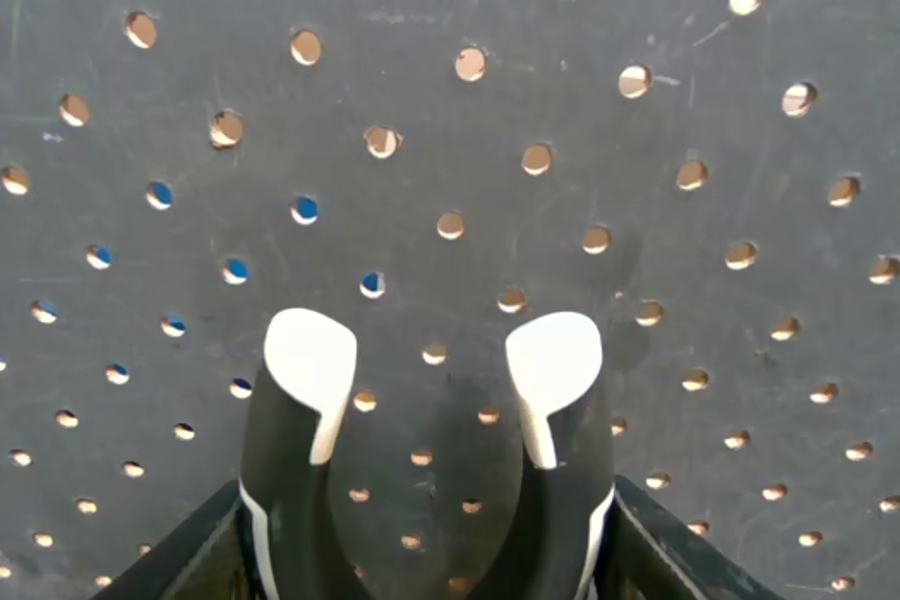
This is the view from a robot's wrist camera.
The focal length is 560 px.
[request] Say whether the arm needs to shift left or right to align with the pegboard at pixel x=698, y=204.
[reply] right
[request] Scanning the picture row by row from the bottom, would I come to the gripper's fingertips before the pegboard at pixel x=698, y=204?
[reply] yes
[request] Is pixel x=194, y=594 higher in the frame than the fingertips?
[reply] no
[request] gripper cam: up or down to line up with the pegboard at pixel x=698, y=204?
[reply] up
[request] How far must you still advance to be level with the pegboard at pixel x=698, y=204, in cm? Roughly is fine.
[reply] 3 cm
